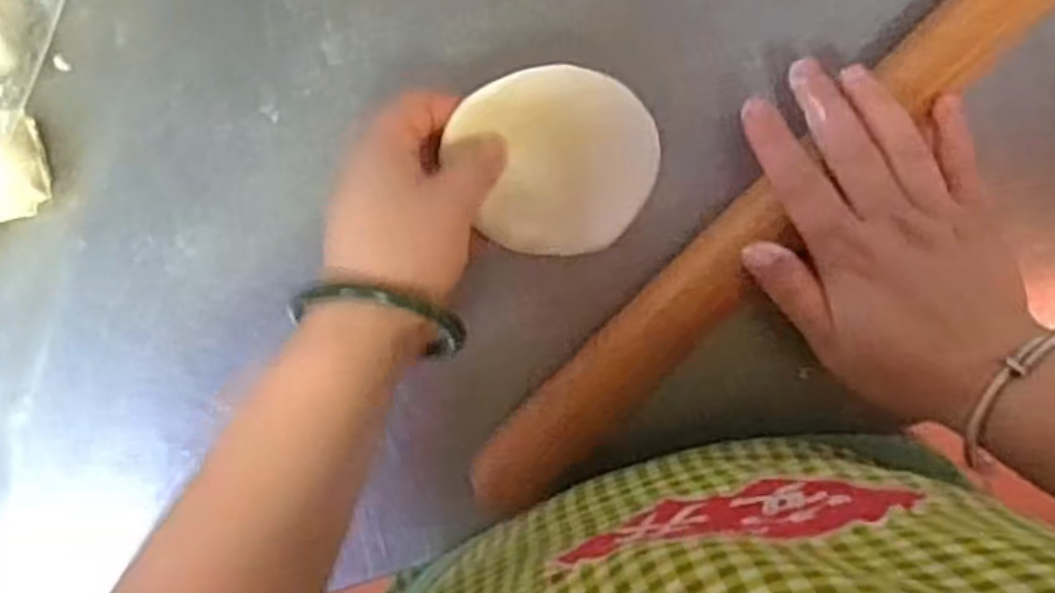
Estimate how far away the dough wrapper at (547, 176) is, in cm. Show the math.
Edges: (441, 151), (660, 151)
Real size ≈ 9.6 cm
Size in the image = 660 - 441 = 219 px
Focal length ≈ 910 px
Distance = focal length · real size / size in the image = 910 · 9.6 / 219 = 39.9 cm
